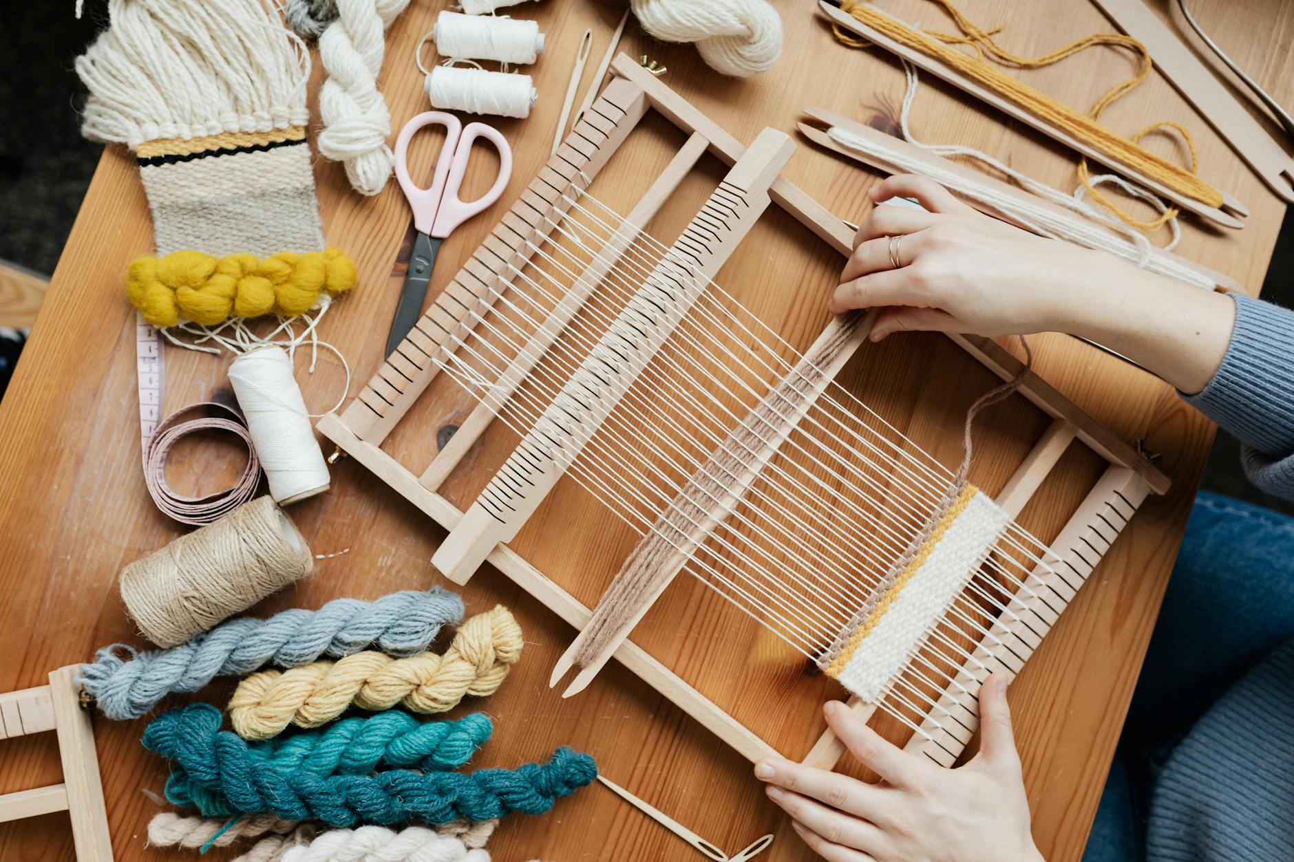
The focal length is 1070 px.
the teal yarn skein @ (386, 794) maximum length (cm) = 24
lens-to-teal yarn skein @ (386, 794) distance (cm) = 61
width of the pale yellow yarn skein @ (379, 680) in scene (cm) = 3
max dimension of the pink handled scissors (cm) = 15
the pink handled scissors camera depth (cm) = 67
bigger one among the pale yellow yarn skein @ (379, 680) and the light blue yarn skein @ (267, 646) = light blue yarn skein
